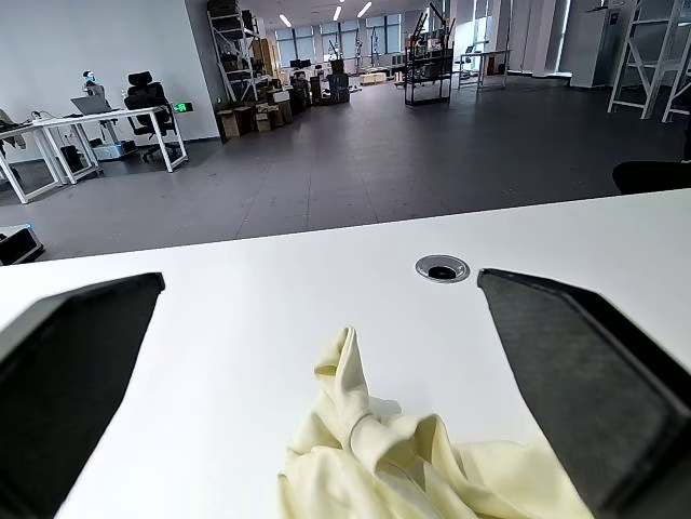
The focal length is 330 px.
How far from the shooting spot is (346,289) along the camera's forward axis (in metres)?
0.402

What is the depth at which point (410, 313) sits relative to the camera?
0.351m

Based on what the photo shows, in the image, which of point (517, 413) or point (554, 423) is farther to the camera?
point (517, 413)

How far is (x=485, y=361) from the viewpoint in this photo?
0.284 metres

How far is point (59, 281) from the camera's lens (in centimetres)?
48.2

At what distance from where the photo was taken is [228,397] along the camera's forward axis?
0.279 m

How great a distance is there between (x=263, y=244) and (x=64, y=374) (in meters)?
0.489

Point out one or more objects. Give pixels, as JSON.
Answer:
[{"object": "bunched cloth", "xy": [410, 466]}]

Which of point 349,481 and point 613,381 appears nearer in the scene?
point 613,381

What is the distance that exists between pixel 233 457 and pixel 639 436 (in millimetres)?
247

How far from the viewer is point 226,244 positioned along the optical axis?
1.817ft

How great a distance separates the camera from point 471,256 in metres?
0.434

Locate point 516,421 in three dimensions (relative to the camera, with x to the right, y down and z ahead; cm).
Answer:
(12.2, 10.4, 23.3)

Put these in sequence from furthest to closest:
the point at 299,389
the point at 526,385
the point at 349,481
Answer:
1. the point at 299,389
2. the point at 349,481
3. the point at 526,385

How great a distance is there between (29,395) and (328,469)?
195mm

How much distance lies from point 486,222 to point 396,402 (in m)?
0.365

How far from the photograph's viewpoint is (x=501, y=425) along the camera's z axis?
230mm

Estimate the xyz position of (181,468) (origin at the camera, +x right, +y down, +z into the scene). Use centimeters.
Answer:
(-11.4, 13.6, 22.9)
